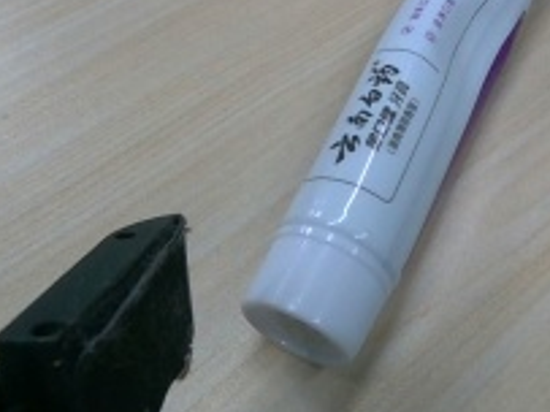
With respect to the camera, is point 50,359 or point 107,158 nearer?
point 50,359

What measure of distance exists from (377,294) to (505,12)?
0.099 m

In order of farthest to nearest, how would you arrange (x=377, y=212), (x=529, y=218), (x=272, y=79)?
(x=272, y=79), (x=529, y=218), (x=377, y=212)

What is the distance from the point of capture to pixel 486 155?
0.539 ft

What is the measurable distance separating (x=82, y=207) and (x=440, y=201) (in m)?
0.095

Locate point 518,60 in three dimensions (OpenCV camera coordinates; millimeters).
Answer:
(80, -48, 184)

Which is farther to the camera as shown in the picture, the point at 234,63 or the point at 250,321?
the point at 234,63

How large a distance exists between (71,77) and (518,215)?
0.138 meters

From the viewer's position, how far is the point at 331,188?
0.127 m

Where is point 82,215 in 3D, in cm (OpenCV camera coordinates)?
(-4.9, 0.2, 16.1)

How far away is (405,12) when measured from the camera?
0.520 ft

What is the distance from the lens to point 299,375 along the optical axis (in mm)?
134

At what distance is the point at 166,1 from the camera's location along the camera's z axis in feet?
0.677

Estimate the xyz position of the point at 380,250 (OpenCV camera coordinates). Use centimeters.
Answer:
(2.3, 0.9, 12.3)

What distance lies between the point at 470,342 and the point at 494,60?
0.083 m

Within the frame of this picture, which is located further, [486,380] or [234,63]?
[234,63]

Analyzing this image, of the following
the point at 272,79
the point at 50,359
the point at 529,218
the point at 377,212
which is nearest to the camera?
the point at 50,359

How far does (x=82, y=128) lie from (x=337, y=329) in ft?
0.334

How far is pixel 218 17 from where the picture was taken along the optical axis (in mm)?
201

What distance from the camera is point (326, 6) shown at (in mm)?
202

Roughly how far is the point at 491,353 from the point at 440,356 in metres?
0.012

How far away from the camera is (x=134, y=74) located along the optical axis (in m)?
0.188

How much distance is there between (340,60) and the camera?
188 mm
